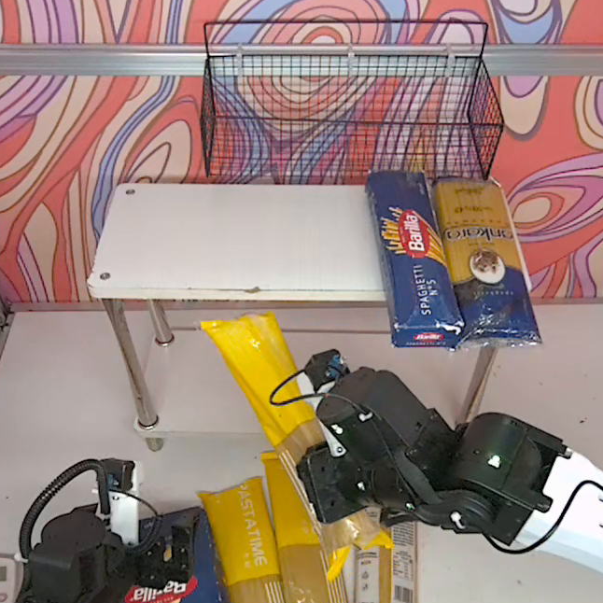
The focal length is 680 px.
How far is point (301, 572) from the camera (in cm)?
88.6
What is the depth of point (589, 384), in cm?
113.3
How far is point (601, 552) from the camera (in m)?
0.459
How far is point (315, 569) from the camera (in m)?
0.891
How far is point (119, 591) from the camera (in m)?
0.680
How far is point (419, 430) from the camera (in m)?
0.513
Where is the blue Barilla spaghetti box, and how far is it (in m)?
(424, 314), 0.689 m
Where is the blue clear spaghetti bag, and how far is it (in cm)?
(499, 309), 70.7 cm
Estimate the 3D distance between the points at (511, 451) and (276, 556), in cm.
49.8
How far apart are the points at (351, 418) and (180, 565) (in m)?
0.337
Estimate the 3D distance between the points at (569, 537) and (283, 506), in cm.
55.0
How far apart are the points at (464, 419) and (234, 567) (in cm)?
37.6
